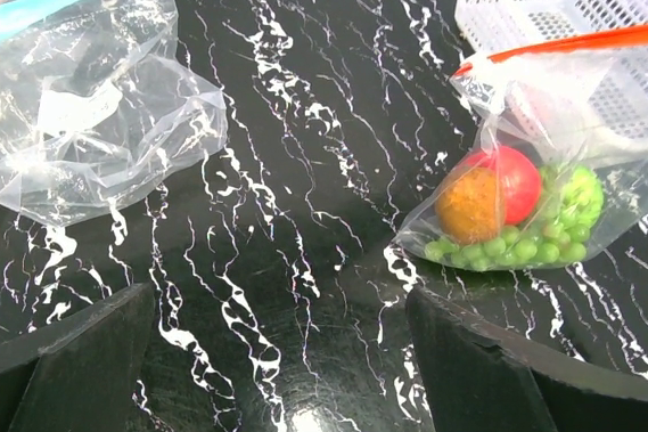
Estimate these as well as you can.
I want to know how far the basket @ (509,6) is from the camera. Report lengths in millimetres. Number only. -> 466
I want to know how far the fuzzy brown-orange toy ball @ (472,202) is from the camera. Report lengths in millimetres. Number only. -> 365
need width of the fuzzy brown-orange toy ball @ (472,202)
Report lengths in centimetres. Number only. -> 5.7
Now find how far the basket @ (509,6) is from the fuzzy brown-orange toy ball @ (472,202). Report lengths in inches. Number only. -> 10.0
